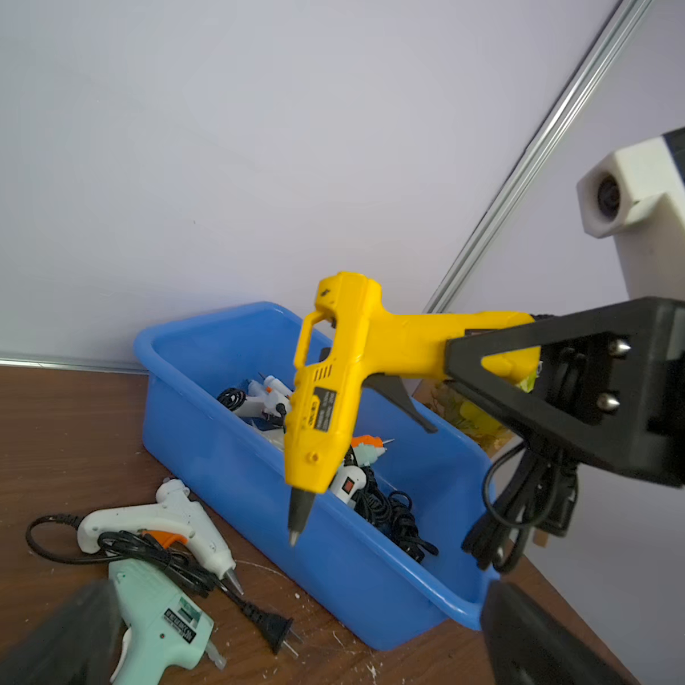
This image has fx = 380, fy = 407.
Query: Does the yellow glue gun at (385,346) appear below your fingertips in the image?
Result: No
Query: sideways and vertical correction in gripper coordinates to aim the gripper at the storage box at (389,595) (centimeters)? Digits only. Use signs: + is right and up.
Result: [8.1, -21.4]
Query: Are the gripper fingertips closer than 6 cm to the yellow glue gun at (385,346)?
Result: No
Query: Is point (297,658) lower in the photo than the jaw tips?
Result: Yes
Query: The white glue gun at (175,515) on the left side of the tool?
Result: Yes
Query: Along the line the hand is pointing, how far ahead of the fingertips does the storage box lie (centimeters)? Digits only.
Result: 14.5
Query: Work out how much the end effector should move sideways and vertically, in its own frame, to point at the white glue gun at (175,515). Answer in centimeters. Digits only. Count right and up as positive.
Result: [-10.7, -18.3]
